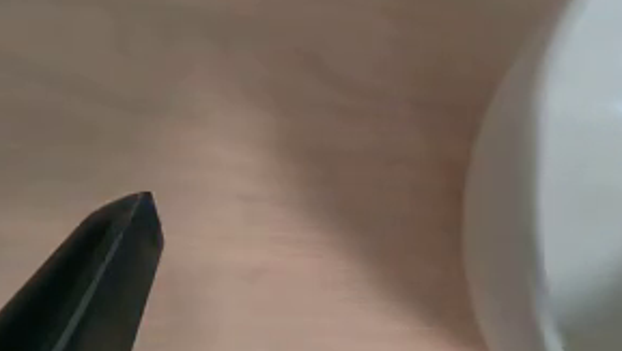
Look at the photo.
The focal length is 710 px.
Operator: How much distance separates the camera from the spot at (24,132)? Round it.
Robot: 0.15 meters
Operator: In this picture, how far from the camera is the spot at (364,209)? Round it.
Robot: 0.17 meters
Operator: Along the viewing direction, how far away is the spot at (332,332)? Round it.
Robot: 0.16 meters
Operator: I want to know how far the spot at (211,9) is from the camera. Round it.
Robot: 0.17 meters
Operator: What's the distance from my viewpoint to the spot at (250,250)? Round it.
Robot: 0.16 meters
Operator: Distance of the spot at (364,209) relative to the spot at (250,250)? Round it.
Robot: 0.03 meters
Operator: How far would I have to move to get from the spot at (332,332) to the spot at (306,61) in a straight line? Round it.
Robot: 0.07 meters
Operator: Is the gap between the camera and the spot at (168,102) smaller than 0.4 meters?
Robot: yes
